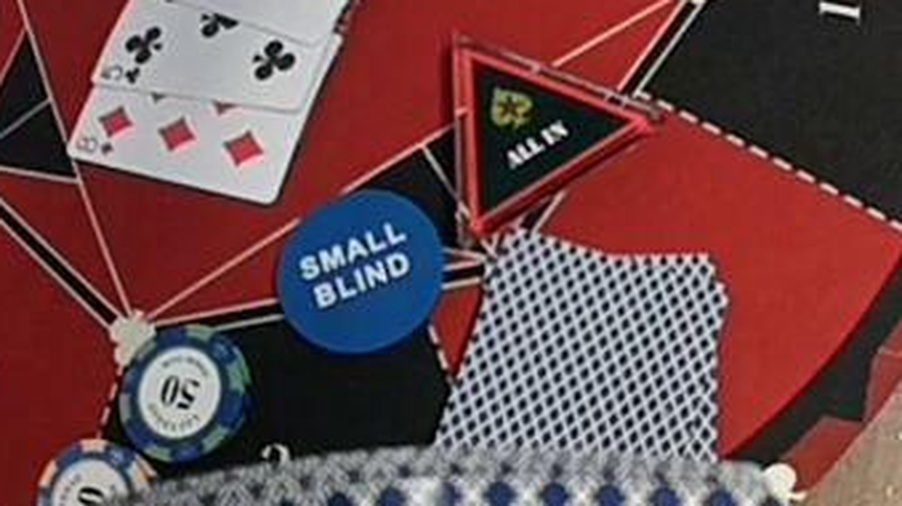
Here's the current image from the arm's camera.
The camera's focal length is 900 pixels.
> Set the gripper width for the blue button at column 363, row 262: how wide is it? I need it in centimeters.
4.8cm
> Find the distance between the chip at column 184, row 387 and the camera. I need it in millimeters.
246mm
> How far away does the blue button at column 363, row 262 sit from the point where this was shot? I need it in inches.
9.8in
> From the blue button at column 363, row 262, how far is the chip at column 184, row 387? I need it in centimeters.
6.2cm
